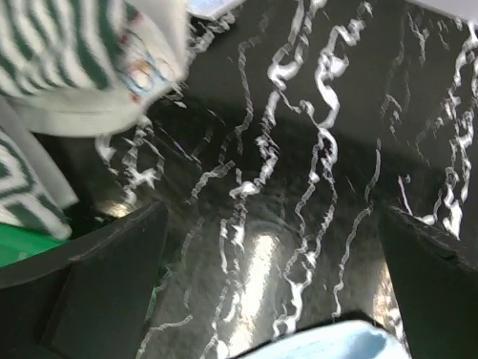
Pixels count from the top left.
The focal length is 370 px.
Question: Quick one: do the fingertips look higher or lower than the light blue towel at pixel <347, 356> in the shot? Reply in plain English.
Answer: In the shot, the fingertips appear higher than the light blue towel at pixel <347, 356>.

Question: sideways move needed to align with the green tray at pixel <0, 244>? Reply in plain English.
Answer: Roughly 0.16 m to the left for the green tray at pixel <0, 244>.

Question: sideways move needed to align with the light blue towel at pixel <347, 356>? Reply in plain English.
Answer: Roughly 0.06 m to the right for the light blue towel at pixel <347, 356>.

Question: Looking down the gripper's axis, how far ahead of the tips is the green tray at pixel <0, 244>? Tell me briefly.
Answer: Still 0.02 m.

